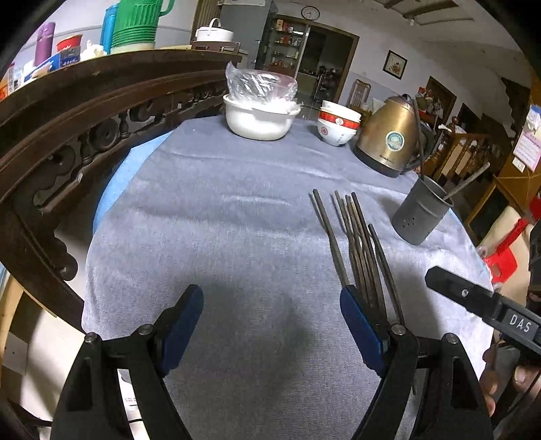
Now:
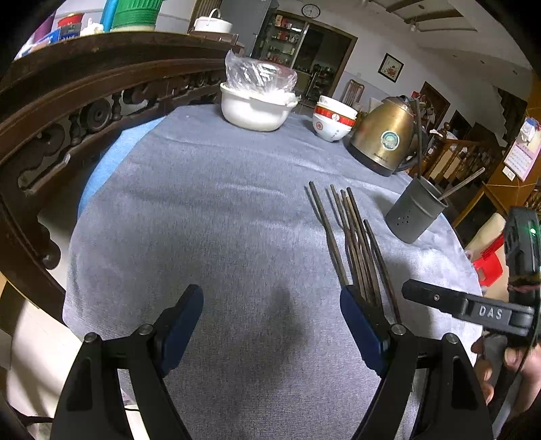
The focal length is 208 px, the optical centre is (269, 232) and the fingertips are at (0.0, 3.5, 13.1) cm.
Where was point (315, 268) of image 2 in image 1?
[317, 275]
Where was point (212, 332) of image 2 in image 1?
[216, 336]
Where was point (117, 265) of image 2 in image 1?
[130, 276]
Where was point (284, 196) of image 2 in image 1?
[288, 205]
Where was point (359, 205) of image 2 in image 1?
[365, 209]
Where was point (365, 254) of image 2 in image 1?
[368, 259]
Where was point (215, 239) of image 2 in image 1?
[222, 250]
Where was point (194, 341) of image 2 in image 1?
[198, 344]
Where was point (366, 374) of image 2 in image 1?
[368, 376]
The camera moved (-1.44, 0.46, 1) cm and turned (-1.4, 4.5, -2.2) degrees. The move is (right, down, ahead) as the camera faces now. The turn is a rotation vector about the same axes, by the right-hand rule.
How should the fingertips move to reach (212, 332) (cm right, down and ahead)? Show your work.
Match in image 1: (216, 336)
Lens distortion: noticeable, but triangulation still works here
Corrected for the turn = (216, 336) rotated by (1.4, -4.5, 2.2) degrees = (195, 330)
Disparity in x = 195 - 212 = -17 px
Pixels from centre = 195 - 269 = -74 px
Depth = (focal length × move right - pixels from centre × move ahead) / disparity = (208 × (-1.44) - (-74) × 1) / (-17) = (-299.52 - (-74)) / (-17) = -225.52 / (-17) = 13.3 cm
Right of the camera ≈ -4.1 cm
Down from the camera ≈ 7.2 cm
Offset = (right, down, depth) - fingertips = (-4.1, 7.2, 13.3) - (0.0, 3.5, 13.1) = (-4.1, 3.7, 0.2) cm
Would the fingertips close on that exact spot? no
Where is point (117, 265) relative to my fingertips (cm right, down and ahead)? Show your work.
Match in image 1: (130, 276)
Lens distortion: too large to triangulate
Estimated depth ≈ 14.4 cm
Right of the camera ≈ -13.3 cm
Down from the camera ≈ 2.9 cm
Offset = (right, down, depth) - fingertips = (-13.3, 2.9, 14.4) - (0.0, 3.5, 13.1) = (-13.3, -0.6, 1.3) cm
Would the fingertips close on that exact spot? no
